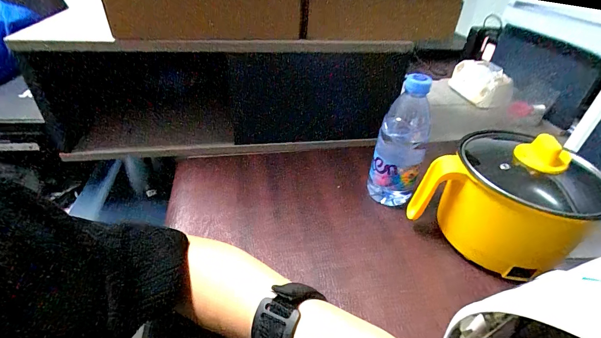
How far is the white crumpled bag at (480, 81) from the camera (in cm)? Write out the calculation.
Endpoints: (447, 84), (513, 84)
Real span ≈ 17.1 cm
Apparent span = 513 − 447 = 66 px
Focal length ≈ 310 px
Depth = focal length × real span / apparent span = 310 × 17.1 / 66 = 80.3 cm
